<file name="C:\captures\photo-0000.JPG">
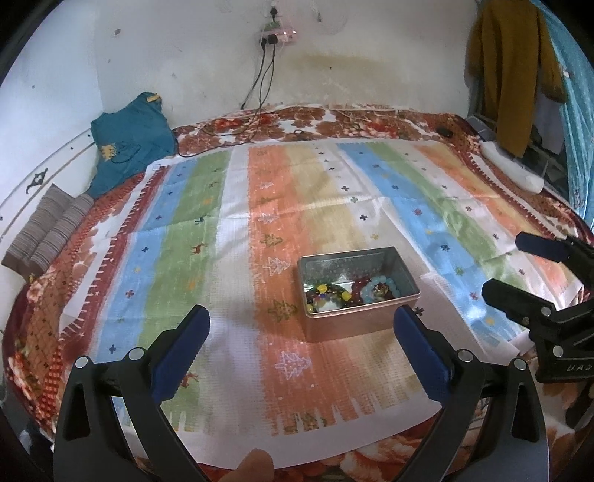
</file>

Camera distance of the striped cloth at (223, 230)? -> Approximately 43.3 cm.
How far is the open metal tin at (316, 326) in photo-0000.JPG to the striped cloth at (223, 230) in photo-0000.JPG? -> Approximately 28.1 cm.
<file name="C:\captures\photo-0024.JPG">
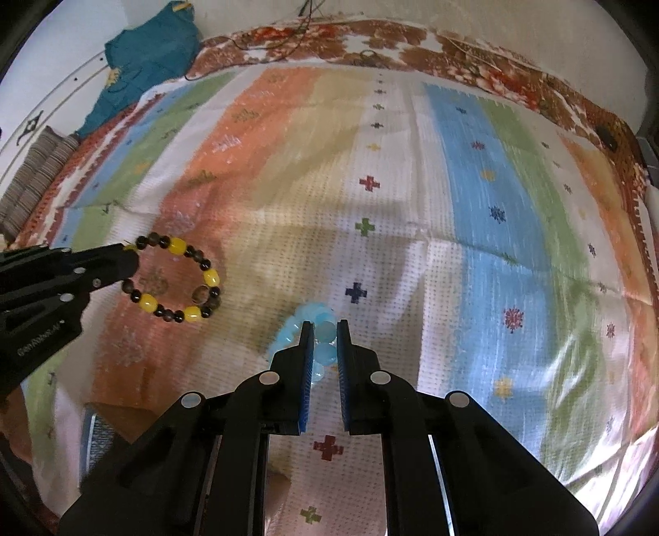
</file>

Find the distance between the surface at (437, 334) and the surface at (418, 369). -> Approximately 3.0 cm.
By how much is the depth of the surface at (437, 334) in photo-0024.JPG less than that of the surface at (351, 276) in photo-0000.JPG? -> 16.5 cm.
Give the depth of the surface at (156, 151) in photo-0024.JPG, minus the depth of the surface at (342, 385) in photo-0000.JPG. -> 7.5 cm.
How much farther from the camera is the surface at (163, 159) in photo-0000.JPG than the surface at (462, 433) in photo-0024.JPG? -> 67.2 cm.
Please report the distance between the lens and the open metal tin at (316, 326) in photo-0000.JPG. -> Approximately 24.7 cm.
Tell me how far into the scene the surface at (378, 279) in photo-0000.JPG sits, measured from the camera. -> Approximately 33.1 cm.
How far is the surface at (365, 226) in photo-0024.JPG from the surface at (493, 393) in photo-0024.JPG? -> Approximately 17.6 cm.
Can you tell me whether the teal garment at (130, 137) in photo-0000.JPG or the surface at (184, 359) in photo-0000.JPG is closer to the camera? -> The surface at (184, 359) in photo-0000.JPG.
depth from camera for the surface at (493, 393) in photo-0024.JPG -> Approximately 14.9 cm.
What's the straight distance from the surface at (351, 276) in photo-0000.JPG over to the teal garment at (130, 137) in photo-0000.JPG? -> Approximately 103.0 cm.
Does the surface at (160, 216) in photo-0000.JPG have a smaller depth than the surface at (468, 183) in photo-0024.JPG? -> No.
